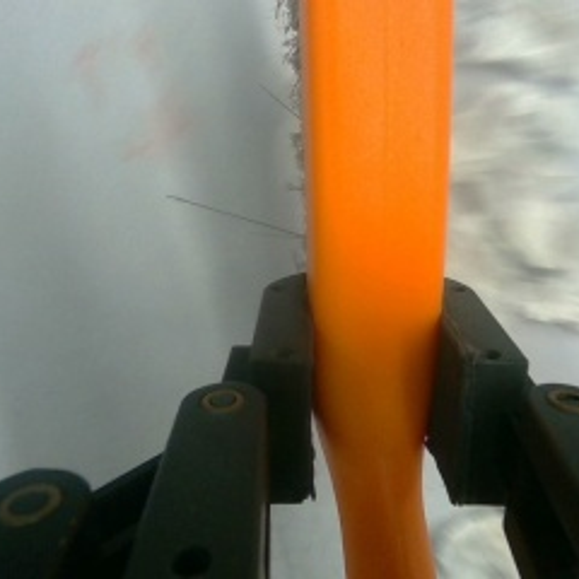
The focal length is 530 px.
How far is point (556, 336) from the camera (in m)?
0.190
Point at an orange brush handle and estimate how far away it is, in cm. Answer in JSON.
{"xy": [377, 42], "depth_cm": 7.6}
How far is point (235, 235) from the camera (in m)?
0.190
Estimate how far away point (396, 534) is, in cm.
9.5
